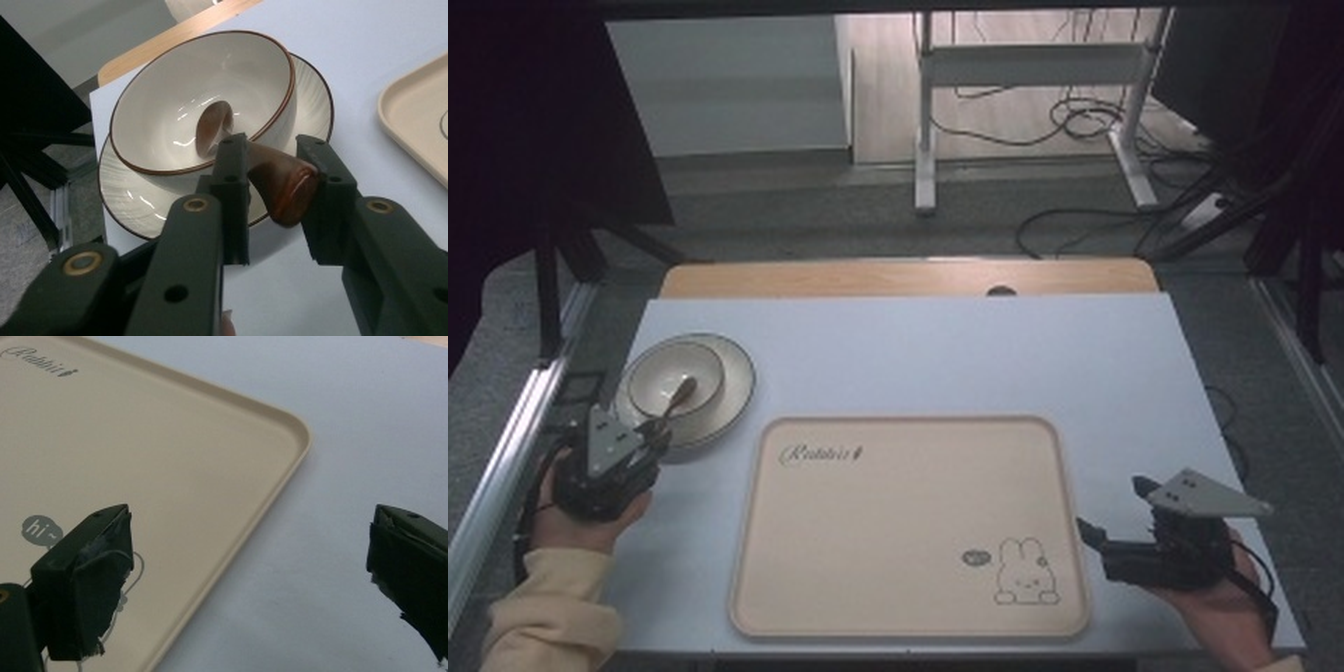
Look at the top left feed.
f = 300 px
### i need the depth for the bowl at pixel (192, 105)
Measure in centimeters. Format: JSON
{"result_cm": 22.4}

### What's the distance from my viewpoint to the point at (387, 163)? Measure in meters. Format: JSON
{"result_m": 0.191}

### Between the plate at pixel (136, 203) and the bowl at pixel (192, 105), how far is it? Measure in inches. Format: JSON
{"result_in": 3.1}

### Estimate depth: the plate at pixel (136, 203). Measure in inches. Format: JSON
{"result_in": 8.5}

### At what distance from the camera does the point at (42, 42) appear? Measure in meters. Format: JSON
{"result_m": 1.528}

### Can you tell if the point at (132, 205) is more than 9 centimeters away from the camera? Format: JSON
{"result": true}

